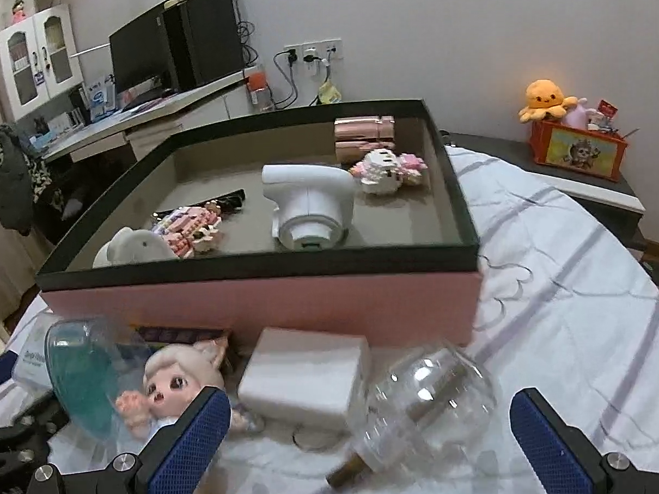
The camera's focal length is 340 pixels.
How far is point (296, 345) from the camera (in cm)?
14.4
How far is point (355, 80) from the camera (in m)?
1.119
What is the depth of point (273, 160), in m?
0.320
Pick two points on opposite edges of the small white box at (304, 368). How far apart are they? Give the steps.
True span ≈ 4.0 cm
Edge pixels: (293, 422), (312, 332)
Span in pixels = sqrt((312 - 293)^2 + (422 - 332)^2) = 92 px
